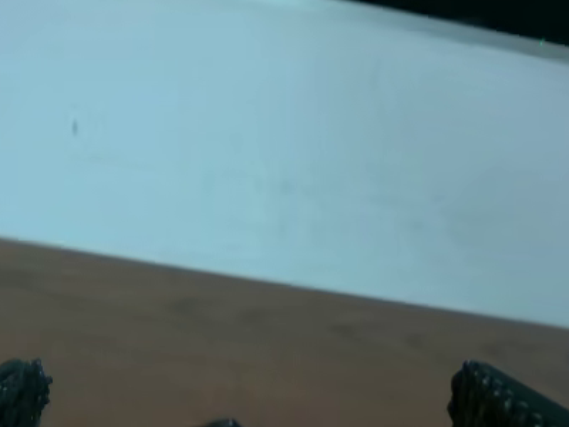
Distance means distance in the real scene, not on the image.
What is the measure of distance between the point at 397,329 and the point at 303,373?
7.25 inches

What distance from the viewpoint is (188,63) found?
55.0 centimetres

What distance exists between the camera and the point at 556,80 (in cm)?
60.5

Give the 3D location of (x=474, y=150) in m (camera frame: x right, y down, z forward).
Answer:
(0.246, -0.082, 0.623)

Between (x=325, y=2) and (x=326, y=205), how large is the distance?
0.248 meters

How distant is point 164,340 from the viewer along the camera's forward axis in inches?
18.40

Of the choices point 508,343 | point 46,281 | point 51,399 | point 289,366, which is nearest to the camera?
point 51,399

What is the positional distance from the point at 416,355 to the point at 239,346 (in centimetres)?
21.5

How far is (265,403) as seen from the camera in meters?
0.416

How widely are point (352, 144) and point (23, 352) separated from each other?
438 mm

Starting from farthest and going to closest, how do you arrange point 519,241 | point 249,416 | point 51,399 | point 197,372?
point 519,241
point 197,372
point 249,416
point 51,399

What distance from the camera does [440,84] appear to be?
59.1 centimetres

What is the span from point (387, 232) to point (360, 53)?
0.238 metres

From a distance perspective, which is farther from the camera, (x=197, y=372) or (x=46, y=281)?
(x=46, y=281)

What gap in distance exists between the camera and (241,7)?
21.13 inches

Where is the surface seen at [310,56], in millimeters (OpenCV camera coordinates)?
(30, -189, 563)

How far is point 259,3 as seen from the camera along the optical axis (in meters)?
0.538

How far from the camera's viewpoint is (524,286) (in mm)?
697

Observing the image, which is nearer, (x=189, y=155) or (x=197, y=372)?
(x=197, y=372)

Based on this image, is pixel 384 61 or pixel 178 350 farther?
pixel 384 61

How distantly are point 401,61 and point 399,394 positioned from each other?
1.258ft

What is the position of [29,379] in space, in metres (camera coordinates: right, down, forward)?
(-0.053, 0.034, 0.091)

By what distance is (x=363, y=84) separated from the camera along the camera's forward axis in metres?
0.581
